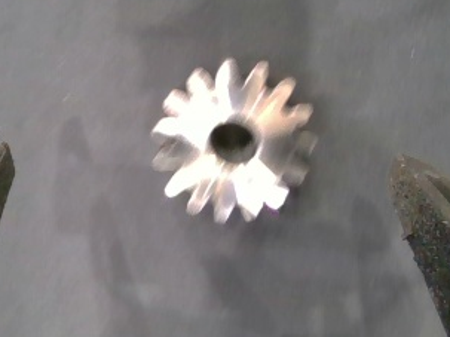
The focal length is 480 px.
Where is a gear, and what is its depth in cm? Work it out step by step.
Pixel: (227, 134)
Endpoints: (161, 144), (314, 136)
Apparent size = sqrt((314 - 161)**2 + (144 - 136)**2) = 153 px
Real size ~ 5.2 cm
Depth = focal length * real size / apparent size = 480 * 5.2 / 153 = 16.3 cm
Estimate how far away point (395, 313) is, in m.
0.195
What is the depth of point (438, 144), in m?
0.174
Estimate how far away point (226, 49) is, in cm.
17.1
